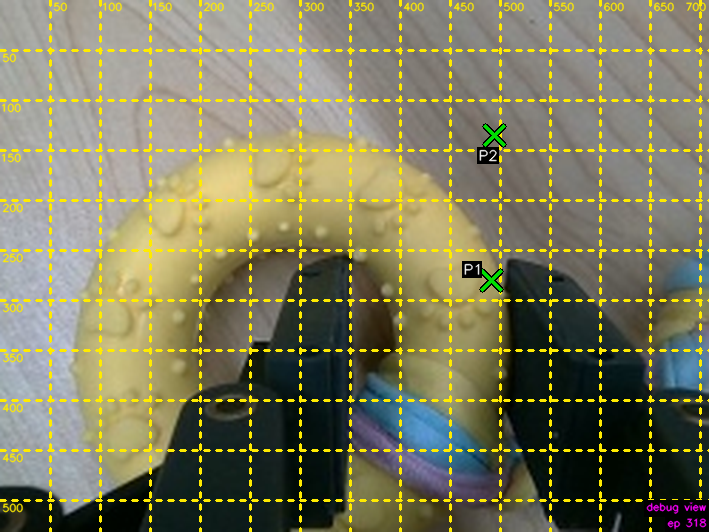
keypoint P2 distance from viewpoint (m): 0.123
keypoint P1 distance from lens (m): 0.087
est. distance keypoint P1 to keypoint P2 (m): 0.046
